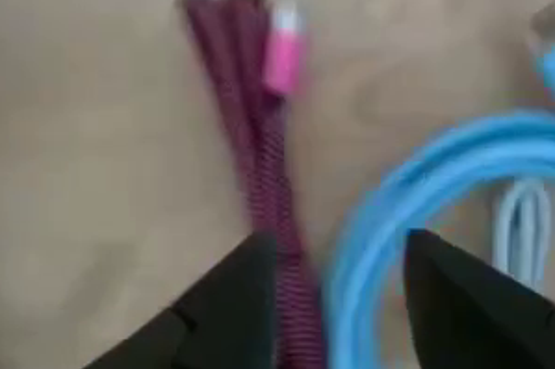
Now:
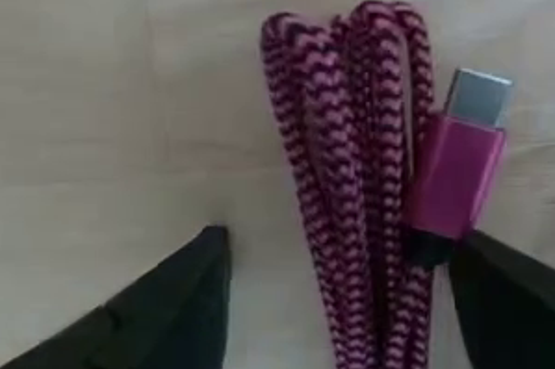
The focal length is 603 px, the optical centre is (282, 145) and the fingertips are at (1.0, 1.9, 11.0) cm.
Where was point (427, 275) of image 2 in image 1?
[279, 118]
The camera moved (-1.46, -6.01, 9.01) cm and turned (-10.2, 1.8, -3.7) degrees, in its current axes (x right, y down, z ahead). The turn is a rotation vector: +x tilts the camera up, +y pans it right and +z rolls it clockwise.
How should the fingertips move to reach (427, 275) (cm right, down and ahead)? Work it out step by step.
In image 1: (279, 118)
Lens distortion: small
With the camera's turn undone = (279, 118) rotated by (10.2, -1.8, 3.7) degrees = (265, 8)
Parallax in y = 8 - 275 = -267 px
Pixels from centre = 8 - 145 = -137 px
Depth = (focal length * move down - pixels from centre * move ahead) / parallax = (603 * (-6.01) - (-137) * 9.01) / (-267) = (-3624.03 - (-1234.37)) / (-267) = -2389.66 / (-267) = 9.0 cm
Right of the camera = (x - centre x) * depth / focal length = (427 - 282) * 9.0 / 603 = 2.2 cm
Down from the camera = (y - centre y) * depth / focal length = (275 - 145) * 9.0 / 603 = 1.9 cm
Offset = (right, down, depth) - fingertips = (2.2, 1.9, 9.0) - (1.0, 1.9, 11.0) = (1.2, 0.0, -2.0) cm
Between the fingers? yes
